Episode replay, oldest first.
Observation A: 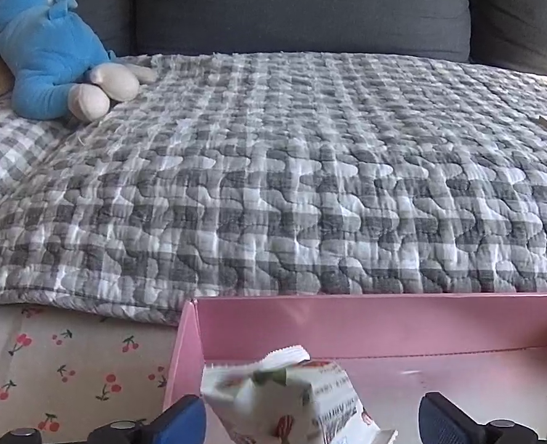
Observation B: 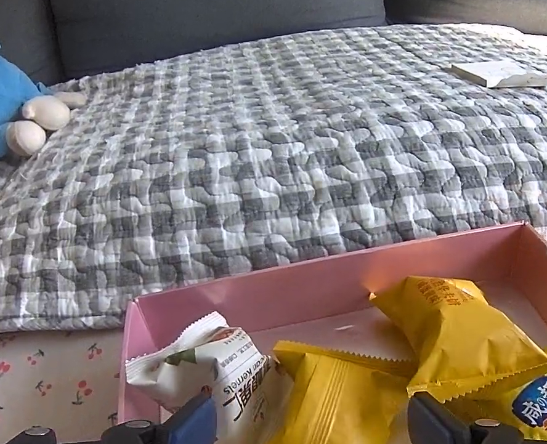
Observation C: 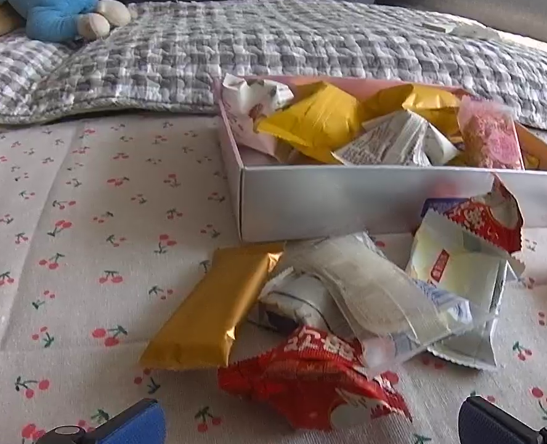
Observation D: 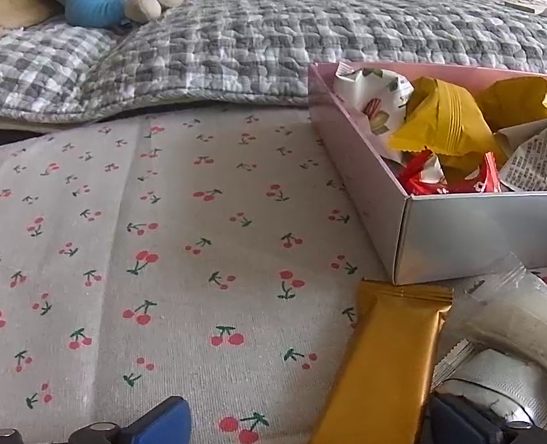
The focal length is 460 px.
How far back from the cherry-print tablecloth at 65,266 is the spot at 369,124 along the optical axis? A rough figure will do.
5 cm

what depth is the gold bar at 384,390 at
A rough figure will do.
15 cm

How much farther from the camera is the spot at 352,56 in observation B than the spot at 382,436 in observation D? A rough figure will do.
41 cm

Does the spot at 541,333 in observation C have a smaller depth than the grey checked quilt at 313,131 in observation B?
yes

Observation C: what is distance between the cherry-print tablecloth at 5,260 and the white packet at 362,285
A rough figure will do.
21 cm

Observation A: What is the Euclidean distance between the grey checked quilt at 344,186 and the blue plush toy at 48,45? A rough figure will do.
44 cm

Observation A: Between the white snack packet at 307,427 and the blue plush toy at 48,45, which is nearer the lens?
the white snack packet

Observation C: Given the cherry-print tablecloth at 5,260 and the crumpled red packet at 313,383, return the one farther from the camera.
the cherry-print tablecloth

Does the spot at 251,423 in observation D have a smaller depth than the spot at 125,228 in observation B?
yes

